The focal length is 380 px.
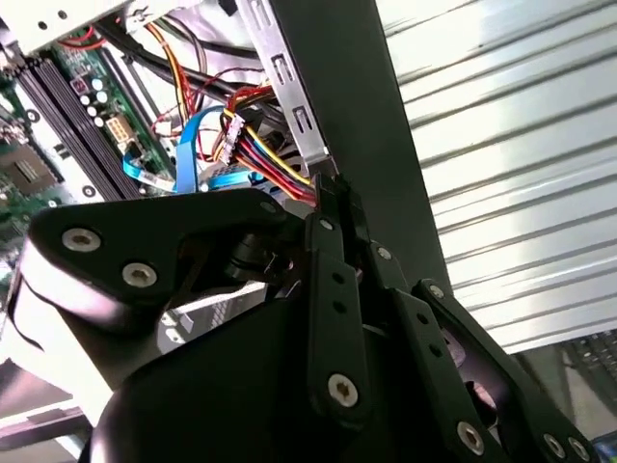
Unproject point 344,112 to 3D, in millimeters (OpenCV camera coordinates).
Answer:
(16, -50, 161)

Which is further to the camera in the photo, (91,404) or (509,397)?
(509,397)

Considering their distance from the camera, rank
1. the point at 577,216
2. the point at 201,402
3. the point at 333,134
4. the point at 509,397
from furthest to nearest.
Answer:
the point at 577,216 > the point at 333,134 > the point at 509,397 > the point at 201,402

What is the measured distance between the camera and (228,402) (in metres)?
0.062

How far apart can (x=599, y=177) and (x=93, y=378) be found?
0.445 metres

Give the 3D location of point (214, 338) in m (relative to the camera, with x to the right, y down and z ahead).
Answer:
(-0.017, 0.020, 0.071)

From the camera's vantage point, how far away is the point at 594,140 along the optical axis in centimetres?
34.5

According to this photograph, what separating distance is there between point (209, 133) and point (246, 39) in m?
0.081

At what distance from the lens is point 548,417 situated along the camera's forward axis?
8.8cm

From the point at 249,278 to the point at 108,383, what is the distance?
51mm

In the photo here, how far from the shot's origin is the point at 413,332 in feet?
0.288

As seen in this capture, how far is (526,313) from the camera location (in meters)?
0.456

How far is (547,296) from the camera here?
442 millimetres

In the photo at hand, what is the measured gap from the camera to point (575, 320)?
461mm

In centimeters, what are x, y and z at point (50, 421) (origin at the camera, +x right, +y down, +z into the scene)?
(-18.8, 14.0, 27.6)

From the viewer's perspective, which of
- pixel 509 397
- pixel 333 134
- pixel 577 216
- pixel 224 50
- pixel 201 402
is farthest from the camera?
pixel 577 216

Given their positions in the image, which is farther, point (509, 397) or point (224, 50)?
point (224, 50)

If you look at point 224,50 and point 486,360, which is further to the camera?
point 224,50

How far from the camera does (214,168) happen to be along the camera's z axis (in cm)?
30.3

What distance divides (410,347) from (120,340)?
5.9cm

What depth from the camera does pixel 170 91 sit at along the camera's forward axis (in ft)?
1.042

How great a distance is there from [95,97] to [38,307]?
29.4cm

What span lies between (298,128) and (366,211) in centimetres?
5.2
